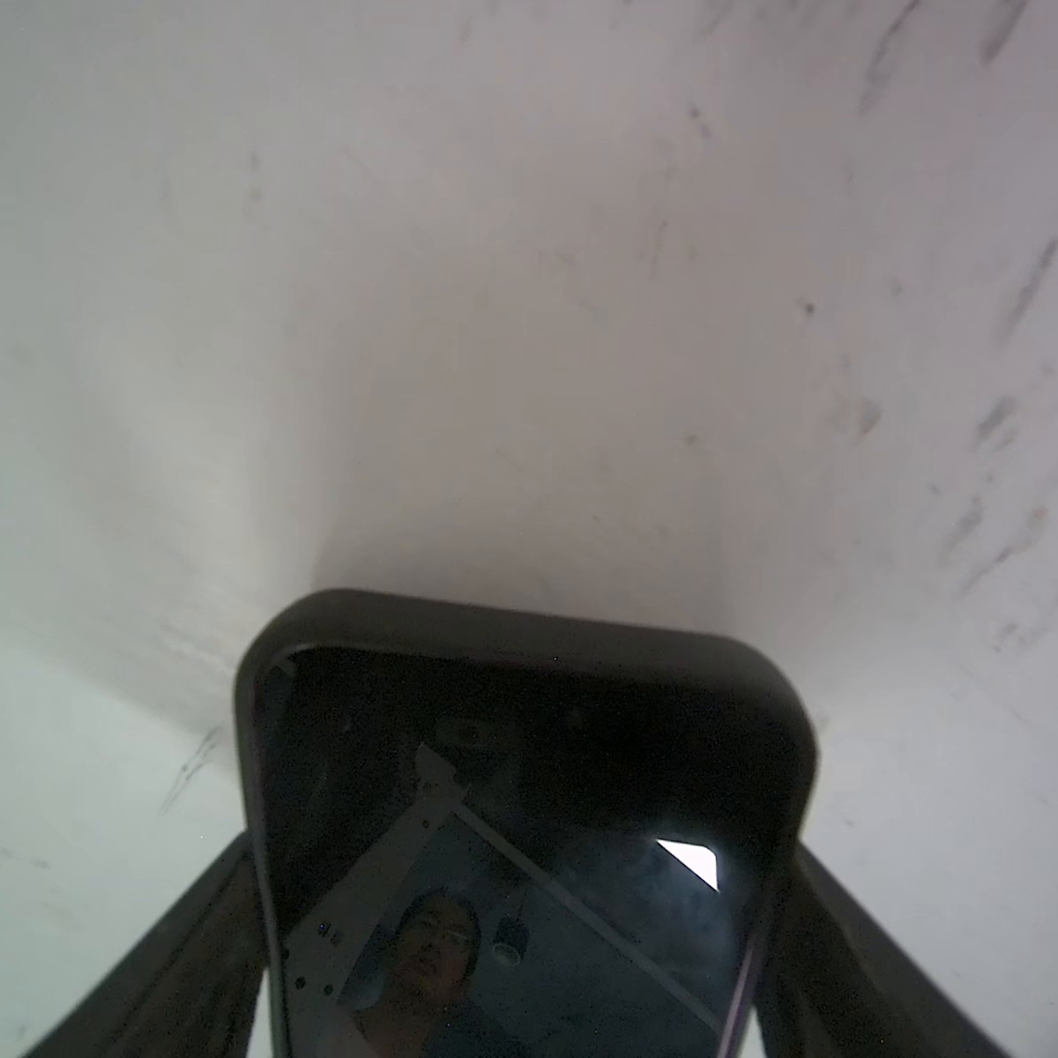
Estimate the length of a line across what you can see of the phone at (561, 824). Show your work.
Physical size ≈ 7.8 cm
Opposite edges: (248, 824), (800, 824)
Size in pixels = 800 − 248 = 552 px
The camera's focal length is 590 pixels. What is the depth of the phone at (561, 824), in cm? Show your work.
Depth = focal length × physical size / size in pixels = 590 × 7.8 / 552 = 8.3 cm
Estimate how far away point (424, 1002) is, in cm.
9.2
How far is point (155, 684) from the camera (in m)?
0.10
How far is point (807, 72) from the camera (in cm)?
7.7
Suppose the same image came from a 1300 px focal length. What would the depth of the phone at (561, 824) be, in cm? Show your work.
Depth = focal length × physical size / size in pixels = 1300 × 7.8 / 552 = 18.4 cm
